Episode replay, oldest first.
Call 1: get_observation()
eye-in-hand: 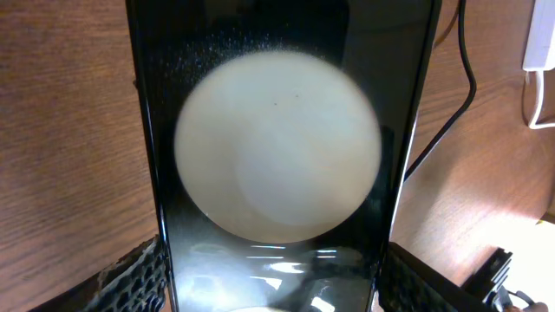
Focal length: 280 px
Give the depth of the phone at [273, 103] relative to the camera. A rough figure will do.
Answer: ~80 millimetres
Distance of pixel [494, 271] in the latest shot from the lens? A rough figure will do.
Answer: ~505 millimetres
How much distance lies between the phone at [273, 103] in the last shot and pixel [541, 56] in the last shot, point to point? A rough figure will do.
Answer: ~477 millimetres
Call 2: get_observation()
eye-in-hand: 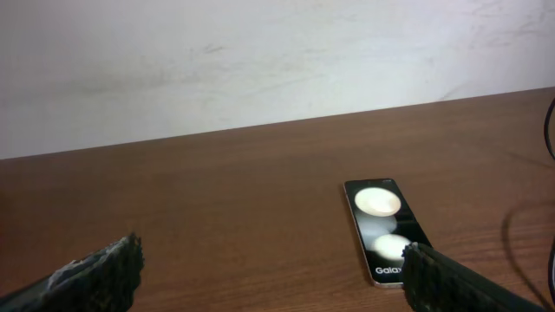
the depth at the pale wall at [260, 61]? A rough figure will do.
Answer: ~555 millimetres
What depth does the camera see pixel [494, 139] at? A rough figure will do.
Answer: ~481 millimetres
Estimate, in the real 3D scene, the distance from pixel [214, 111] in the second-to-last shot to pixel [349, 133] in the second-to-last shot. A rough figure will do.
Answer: ~40 millimetres
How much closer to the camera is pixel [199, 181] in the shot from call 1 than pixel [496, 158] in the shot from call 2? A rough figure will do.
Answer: 345 millimetres
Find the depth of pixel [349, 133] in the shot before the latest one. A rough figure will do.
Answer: ~84 millimetres
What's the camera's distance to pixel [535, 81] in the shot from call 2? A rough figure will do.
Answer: ~656 millimetres
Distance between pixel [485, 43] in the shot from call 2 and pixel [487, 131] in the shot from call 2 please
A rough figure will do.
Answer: ~221 millimetres
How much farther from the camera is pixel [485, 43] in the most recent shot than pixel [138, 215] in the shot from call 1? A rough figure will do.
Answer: 456 millimetres
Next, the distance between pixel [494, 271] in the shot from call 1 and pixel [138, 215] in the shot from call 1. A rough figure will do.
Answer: ~617 millimetres
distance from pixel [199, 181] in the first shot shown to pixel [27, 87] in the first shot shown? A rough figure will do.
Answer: ~79 millimetres
